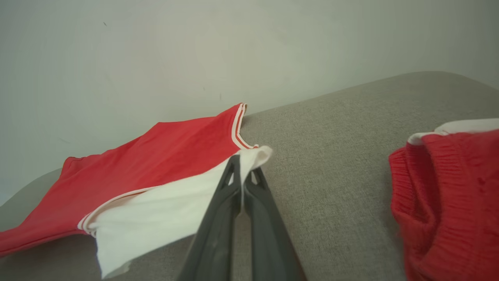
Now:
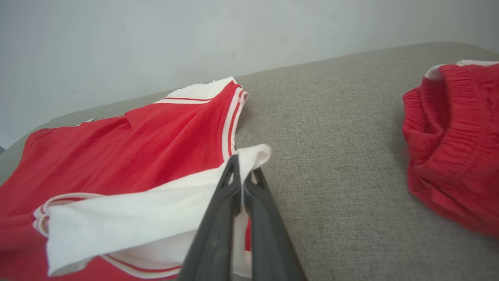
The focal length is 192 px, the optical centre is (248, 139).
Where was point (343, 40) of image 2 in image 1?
[324, 74]
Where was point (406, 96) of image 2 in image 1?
[391, 160]
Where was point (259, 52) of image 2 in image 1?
[244, 92]
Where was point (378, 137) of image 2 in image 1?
[368, 205]
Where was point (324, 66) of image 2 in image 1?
[306, 111]
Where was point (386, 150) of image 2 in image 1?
[378, 223]
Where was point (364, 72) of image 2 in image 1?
[347, 117]
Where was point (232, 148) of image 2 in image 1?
hidden
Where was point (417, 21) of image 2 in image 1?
[394, 50]
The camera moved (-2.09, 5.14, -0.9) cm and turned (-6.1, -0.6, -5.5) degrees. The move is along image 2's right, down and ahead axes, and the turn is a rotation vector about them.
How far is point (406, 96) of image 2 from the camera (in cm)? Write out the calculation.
Same point in image 1: (391, 160)
Lens distortion: small
With the camera's turn undone = (391, 160) rotated by (6.1, 0.6, 5.5) degrees = (391, 153)
Shift in y = 153 − 96 = 57 px
Pixels from centre = 153 − 139 = 14 px
Depth = (focal length × move down − pixels from centre × move ahead) ÷ shift = (192 × 5.14 − 14 × (-0.9)) ÷ 57 = (986.88 − (-12.6)) ÷ 57 = 999.48 ÷ 57 = 17.5 cm
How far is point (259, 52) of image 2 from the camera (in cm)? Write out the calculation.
Same point in image 1: (244, 92)
Lens distortion: small
With the camera's turn undone = (244, 92) rotated by (6.1, 0.6, 5.5) degrees = (252, 70)
Shift in y = 70 − 52 = 18 px
Pixels from centre = 70 − 139 = -69 px
Depth = (focal length × move down − pixels from centre × move ahead) ÷ shift = (192 × 5.14 − (-69) × (-0.9)) ÷ 18 = (986.88 − 62.1) ÷ 18 = 924.78 ÷ 18 = 51.4 cm
